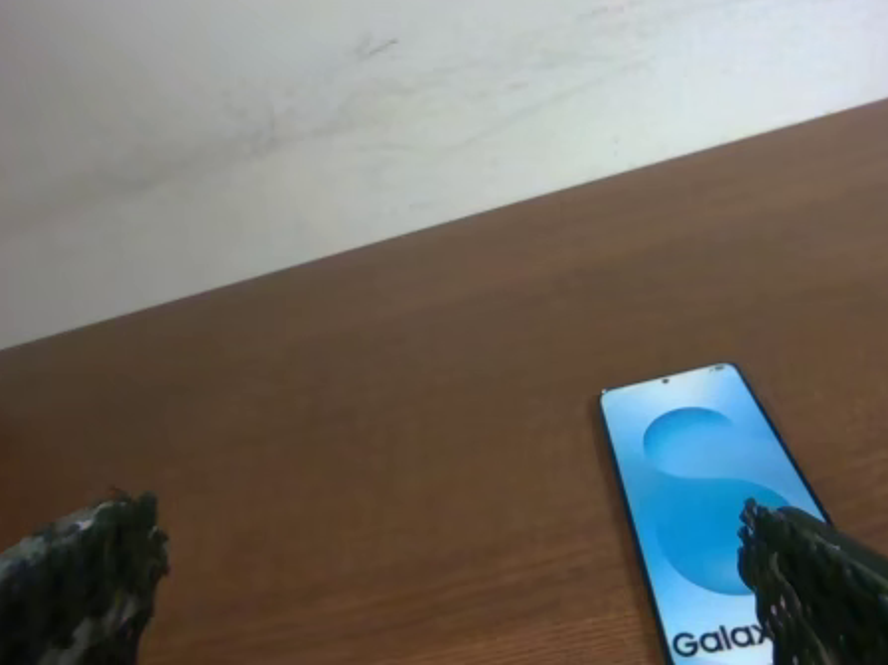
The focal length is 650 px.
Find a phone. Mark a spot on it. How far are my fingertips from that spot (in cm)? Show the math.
Where the fingertips would meet: at (460, 537), depth ≈ 9.5 cm
Phone: at (696, 445), depth ≈ 31.0 cm
Ahead = object depth - fingertip depth = 31.0 - 9.5 = 21.5 cm
Right of the fingertips ≈ 11.2 cm
Down from the fingertips ≈ 3.2 cm
Distance = √(ahead² + right² + down²) = √(21.5² + 11.2² + 3.2²) = 24.5 cm
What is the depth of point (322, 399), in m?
0.437
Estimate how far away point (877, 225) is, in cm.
42.2
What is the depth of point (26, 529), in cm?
41.0
